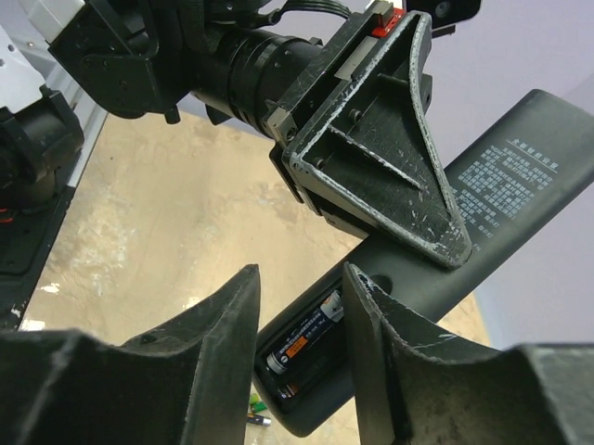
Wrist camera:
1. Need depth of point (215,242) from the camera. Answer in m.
about 0.518 m
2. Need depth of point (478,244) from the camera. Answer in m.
about 0.145 m
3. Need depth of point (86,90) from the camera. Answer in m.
about 0.238 m
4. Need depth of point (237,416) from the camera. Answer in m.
about 0.094 m
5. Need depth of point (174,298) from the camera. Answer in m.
about 0.448 m
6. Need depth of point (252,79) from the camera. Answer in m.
about 0.197 m
